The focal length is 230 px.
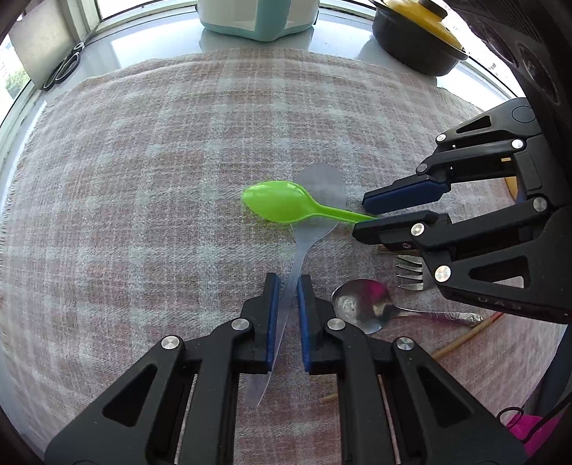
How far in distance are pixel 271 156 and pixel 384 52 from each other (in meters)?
0.28

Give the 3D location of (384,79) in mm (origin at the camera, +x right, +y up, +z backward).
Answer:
(116, 178, -201)

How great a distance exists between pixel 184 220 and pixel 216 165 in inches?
1.70

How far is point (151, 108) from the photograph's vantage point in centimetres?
15.0

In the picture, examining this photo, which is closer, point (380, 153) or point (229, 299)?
point (229, 299)

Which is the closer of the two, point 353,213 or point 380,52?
point 353,213

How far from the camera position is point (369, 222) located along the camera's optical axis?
0.12m

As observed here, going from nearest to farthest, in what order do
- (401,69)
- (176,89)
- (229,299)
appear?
(229,299)
(176,89)
(401,69)

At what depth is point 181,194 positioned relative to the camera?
13.3 cm

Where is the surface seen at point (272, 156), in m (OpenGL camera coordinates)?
(-0.009, 0.052, -0.149)

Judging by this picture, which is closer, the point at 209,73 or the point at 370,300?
the point at 370,300

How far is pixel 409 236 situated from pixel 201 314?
119 millimetres

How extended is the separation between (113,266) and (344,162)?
177mm

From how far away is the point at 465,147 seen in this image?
93 mm

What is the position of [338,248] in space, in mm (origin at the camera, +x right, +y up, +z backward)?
(33, -10, -138)

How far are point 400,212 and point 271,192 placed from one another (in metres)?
0.10

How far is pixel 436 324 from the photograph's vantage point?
0.431 feet

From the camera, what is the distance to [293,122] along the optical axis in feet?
0.53

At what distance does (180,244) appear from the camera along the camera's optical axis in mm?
125

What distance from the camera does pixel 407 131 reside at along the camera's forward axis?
0.586 ft

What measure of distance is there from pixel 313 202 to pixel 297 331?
75mm

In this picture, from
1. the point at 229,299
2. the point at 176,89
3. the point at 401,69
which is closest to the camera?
the point at 229,299

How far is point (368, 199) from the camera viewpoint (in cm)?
13.8
